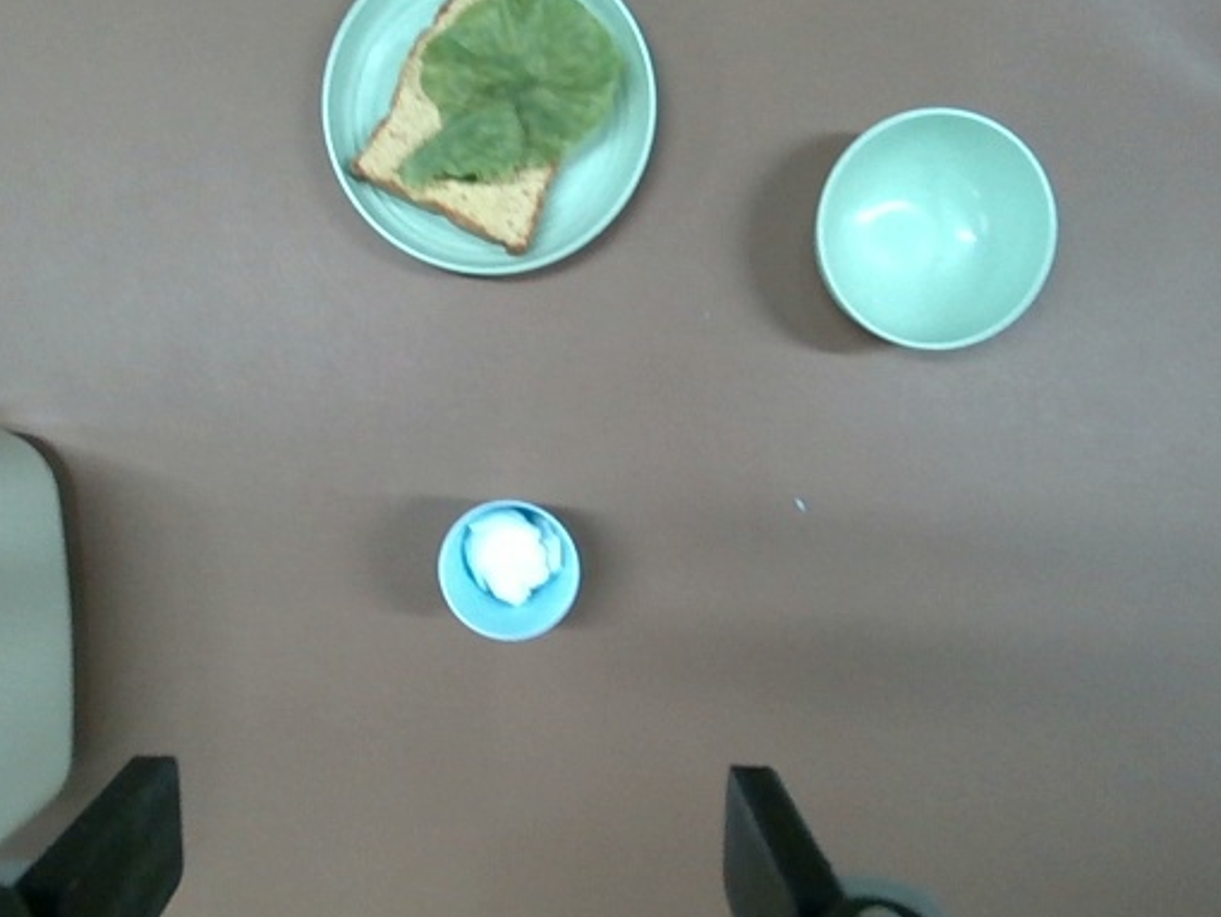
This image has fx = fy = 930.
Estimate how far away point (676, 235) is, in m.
0.576
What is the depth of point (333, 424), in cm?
58.9
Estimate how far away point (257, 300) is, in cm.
58.4
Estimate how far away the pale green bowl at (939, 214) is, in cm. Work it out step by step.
Physical size ≈ 13.6 cm
Opposite edges: (937, 108), (937, 348)
Size in pixels = 348 - 108 = 240 px
Distance = focal length * physical size / size in pixels = 930 * 13.6 / 240 = 52.7 cm
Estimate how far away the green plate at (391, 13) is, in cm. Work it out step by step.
Physical size ≈ 19.8 cm
Opposite edges: (324, 105), (654, 105)
Size in pixels = 654 - 324 = 330 px
Distance = focal length * physical size / size in pixels = 930 * 19.8 / 330 = 55.8 cm
